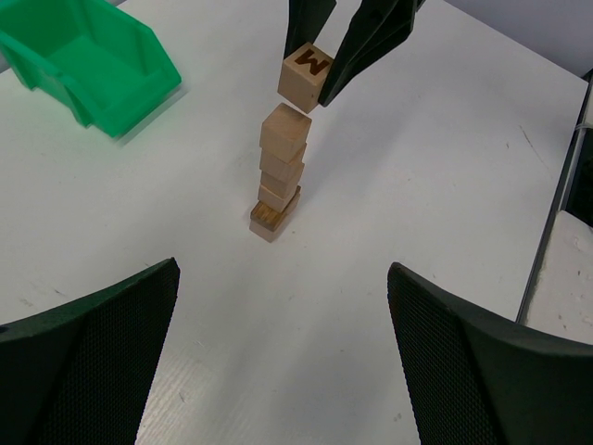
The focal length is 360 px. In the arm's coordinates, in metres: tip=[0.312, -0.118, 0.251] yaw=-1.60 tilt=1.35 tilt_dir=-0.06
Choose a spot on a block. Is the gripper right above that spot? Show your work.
Block: pixel (306, 69)
Spot straight below the gripper: (252, 349)
Offset right in the image ≈ 0.016 m
Offset up in the image ≈ 0.153 m
Image right, in the arm's axes = (cos(yaw), sin(yaw)) = (cos(-1.60), sin(-1.60)) = (-0.029, -1.000)
Image up, in the arm's axes = (-sin(yaw), cos(yaw)) = (1.000, -0.029)
Move = offset right × image right + offset up × image up = 0.016 × (-0.029, -1.000) + 0.153 × (1.000, -0.029) = (0.153, -0.020) m
New position = tip + move = (0.312, -0.118) + (0.153, -0.020) = (0.465, -0.138) m
Length of the move = √(0.153² + (-0.020)²) = 0.154 m
Lined up (within 0.02 m)? 0.154 ≥ 0.02, so no
